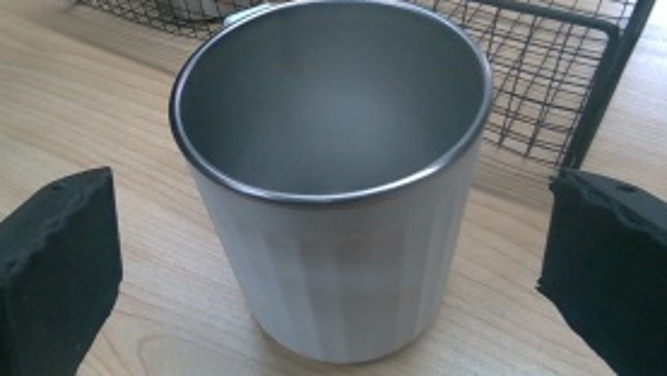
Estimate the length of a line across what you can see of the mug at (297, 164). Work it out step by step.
Real span ≈ 7.7 cm
Endpoints: (173, 134), (463, 206)
Span in the image = sqrt((463 - 173)^2 + (206 - 134)^2) = 299 px
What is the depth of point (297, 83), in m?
0.188
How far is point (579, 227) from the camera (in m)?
0.080
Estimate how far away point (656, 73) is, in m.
0.273
